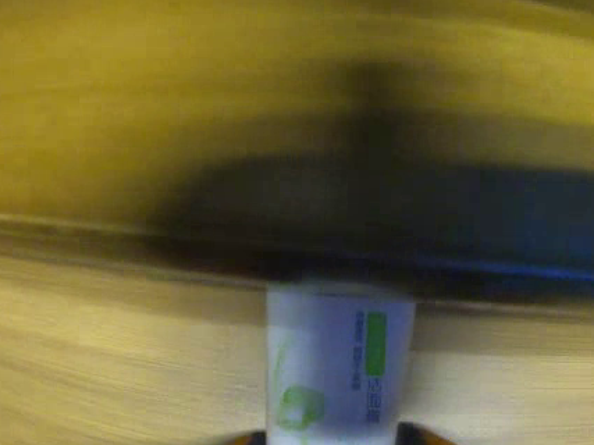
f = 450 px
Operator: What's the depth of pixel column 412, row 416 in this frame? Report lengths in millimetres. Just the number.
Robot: 124
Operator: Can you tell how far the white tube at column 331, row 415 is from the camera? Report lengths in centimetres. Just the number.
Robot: 9.8
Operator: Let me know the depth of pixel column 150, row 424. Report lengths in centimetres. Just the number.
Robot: 13.4
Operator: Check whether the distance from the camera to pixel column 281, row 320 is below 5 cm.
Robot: no
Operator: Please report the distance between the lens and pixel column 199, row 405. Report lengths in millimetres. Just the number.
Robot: 133
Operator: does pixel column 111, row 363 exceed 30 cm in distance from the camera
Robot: no
